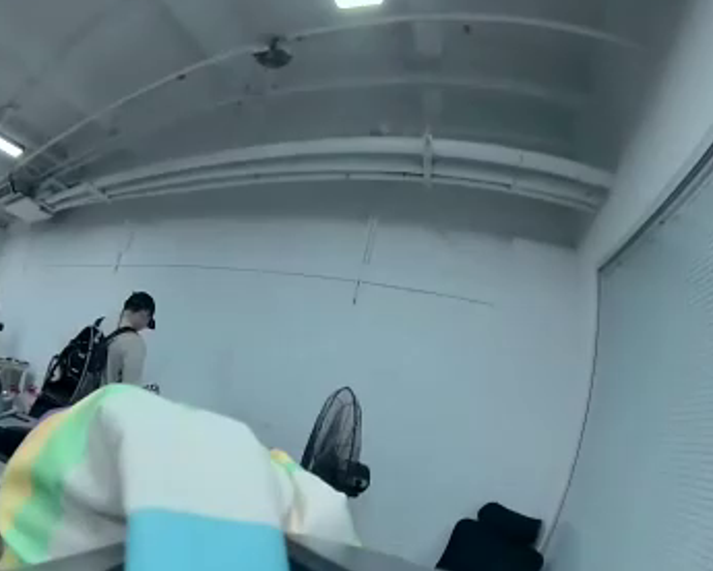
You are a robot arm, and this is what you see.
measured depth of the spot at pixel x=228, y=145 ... 8.3 ft
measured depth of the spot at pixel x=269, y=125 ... 8.3 ft
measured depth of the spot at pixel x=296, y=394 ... 6.1 ft
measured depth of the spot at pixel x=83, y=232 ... 9.6 ft
